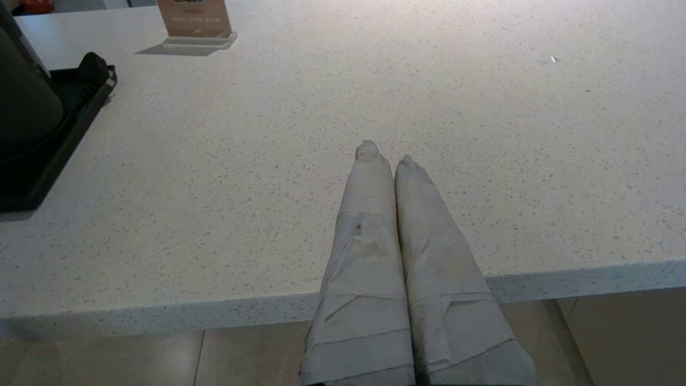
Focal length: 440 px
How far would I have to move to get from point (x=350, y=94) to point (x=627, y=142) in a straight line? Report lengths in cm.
28.2 centimetres
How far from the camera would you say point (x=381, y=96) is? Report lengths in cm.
48.7 centimetres
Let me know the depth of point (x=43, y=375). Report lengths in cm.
119.6 centimetres
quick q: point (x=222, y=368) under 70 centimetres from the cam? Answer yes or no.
no
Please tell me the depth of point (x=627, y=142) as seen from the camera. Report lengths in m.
0.405 metres
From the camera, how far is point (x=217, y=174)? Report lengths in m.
0.410 metres
